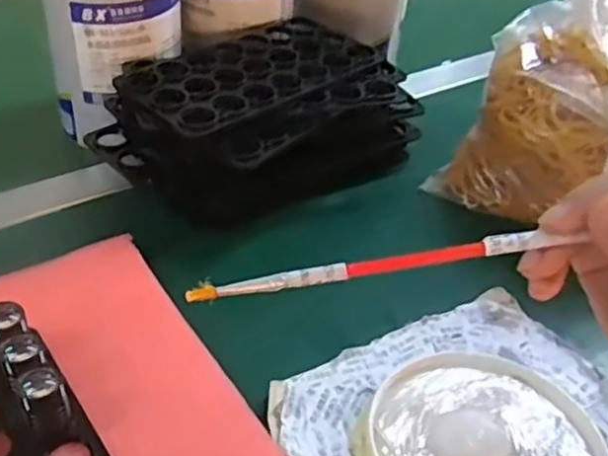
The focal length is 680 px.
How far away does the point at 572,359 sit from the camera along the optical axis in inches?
16.83

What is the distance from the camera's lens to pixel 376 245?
19.45 inches

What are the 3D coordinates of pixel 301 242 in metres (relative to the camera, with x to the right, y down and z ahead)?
(-0.002, 0.010, 0.480)

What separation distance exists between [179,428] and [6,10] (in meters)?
0.62

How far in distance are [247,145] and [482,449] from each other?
9.41 inches

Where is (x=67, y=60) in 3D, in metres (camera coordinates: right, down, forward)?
(-0.185, -0.130, 0.530)

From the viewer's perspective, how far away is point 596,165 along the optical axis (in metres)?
0.48

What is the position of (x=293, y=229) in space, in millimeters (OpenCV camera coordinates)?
(-8, 2, 493)

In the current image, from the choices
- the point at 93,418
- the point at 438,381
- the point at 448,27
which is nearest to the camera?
the point at 93,418

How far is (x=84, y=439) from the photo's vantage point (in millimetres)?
334

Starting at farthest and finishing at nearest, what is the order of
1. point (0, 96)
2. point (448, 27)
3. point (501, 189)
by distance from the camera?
point (448, 27) > point (0, 96) > point (501, 189)

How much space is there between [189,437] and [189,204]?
18.7 cm

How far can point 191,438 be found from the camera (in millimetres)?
348

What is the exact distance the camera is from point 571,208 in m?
0.27

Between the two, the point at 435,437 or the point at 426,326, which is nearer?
the point at 435,437

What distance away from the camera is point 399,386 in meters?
0.38

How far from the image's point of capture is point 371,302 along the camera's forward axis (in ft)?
1.46

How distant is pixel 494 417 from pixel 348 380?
0.08 meters

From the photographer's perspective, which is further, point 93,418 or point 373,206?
point 373,206

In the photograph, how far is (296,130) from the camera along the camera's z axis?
19.10 inches

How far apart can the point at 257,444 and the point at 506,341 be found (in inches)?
6.97

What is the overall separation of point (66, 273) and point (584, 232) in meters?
0.31

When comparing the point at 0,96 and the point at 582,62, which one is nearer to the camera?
the point at 582,62
